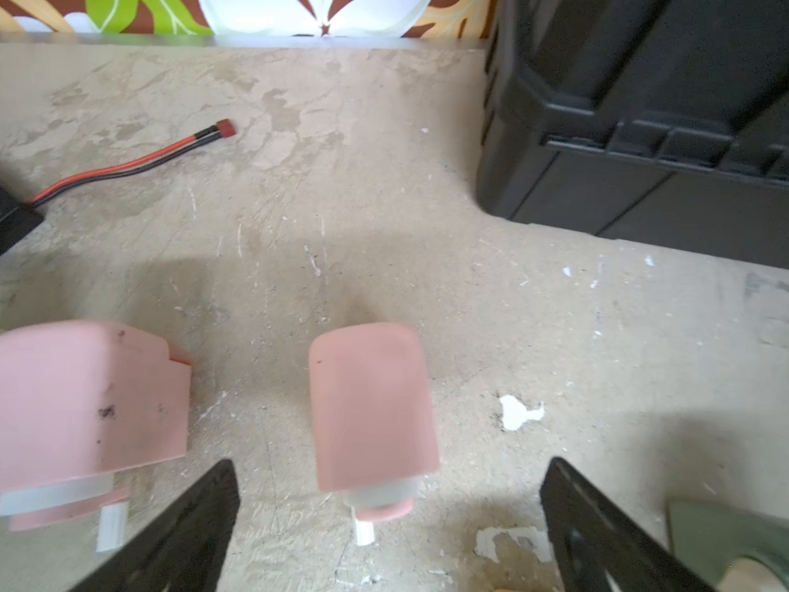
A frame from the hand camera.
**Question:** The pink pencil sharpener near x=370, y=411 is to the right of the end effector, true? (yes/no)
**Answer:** No.

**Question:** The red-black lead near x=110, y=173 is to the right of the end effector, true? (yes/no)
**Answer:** No.

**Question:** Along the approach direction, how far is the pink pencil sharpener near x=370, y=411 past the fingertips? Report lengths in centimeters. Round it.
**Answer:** 4

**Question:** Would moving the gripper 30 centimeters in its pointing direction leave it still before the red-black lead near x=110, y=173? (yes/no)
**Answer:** No.

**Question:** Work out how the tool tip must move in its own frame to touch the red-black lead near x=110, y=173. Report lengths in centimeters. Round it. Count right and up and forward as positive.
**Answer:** (-21, 5, 20)

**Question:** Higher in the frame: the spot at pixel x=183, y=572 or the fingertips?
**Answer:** The fingertips.

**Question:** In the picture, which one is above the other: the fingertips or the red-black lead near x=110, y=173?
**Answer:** The red-black lead near x=110, y=173.

